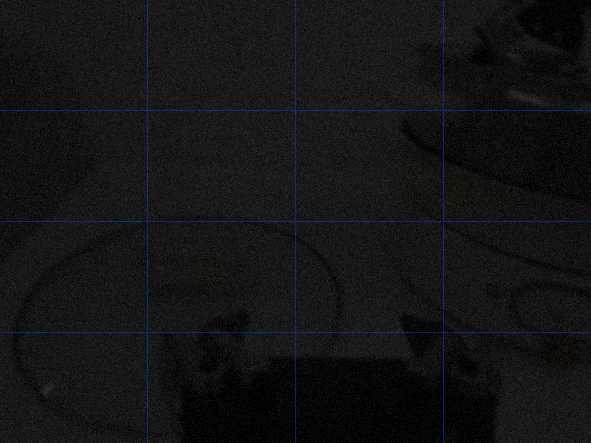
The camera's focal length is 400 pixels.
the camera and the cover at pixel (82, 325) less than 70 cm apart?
yes
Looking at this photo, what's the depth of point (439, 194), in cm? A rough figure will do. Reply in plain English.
Somewhere near 34 cm.
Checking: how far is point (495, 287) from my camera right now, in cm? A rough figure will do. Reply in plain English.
33 cm.
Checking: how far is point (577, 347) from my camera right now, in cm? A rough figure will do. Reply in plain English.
Roughly 32 cm.
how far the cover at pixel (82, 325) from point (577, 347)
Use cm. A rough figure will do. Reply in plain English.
~42 cm
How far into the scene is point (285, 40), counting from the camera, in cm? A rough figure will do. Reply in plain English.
About 58 cm from the camera.
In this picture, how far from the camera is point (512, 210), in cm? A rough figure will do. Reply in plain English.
It's 30 cm away.
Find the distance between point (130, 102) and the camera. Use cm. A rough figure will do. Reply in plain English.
Depth: 62 cm.
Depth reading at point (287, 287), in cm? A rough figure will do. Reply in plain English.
Point (287, 287) sits about 40 cm away.
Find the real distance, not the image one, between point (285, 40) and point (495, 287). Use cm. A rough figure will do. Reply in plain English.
Around 45 cm.
